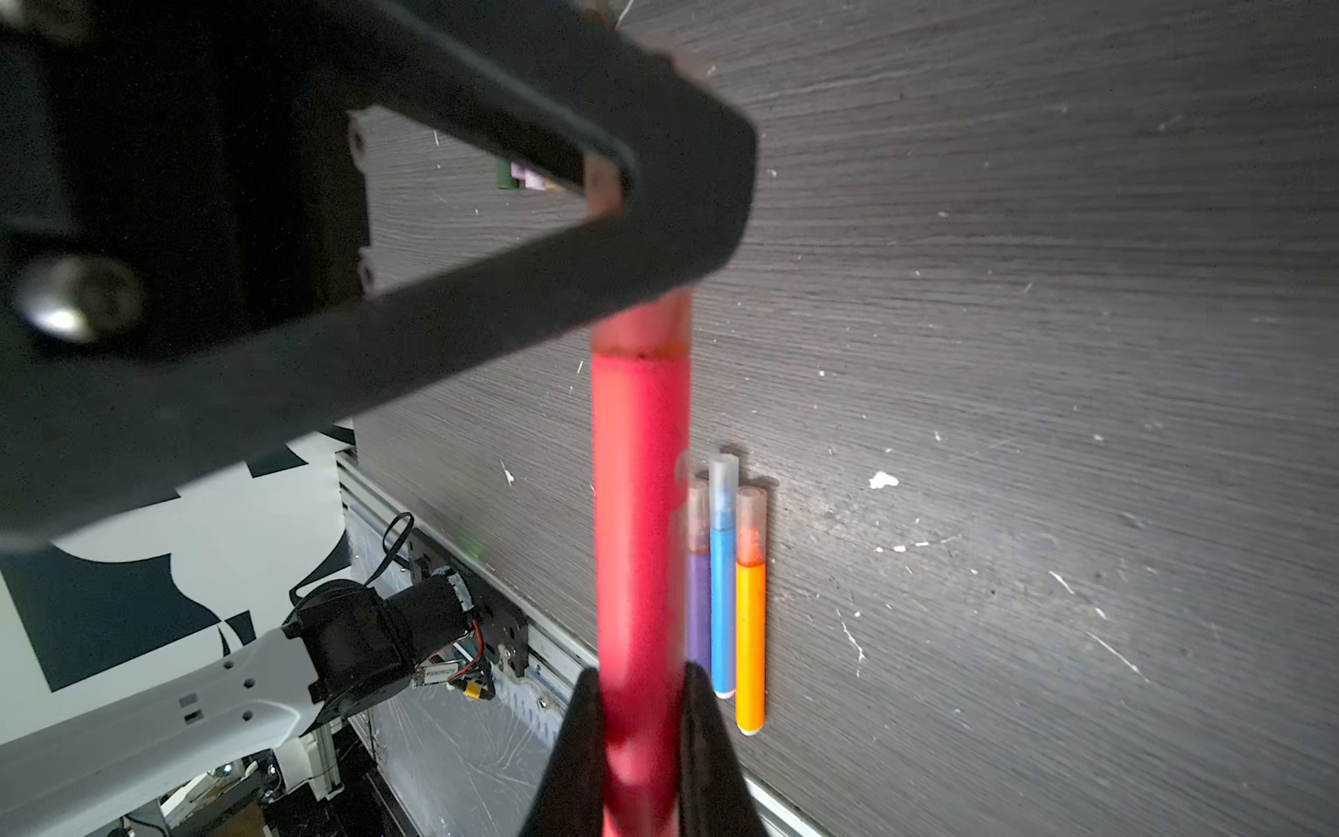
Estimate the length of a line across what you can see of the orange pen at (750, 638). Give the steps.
Physical size ≈ 13.4 cm
Opposite edges: (750, 734), (751, 486)
Size in pixels = √((751 − 750)² + (734 − 486)²) = 248 px
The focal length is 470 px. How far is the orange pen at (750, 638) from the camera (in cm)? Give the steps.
Depth = focal length × physical size ÷ size in pixels = 470 × 13.4 ÷ 248 = 25.4 cm
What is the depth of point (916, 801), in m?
0.22
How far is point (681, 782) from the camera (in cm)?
7.3
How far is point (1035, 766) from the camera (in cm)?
18.6
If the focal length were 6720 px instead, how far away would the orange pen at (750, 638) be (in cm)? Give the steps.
Depth = focal length × physical size ÷ size in pixels = 6720 × 13.4 ÷ 248 = 363.1 cm
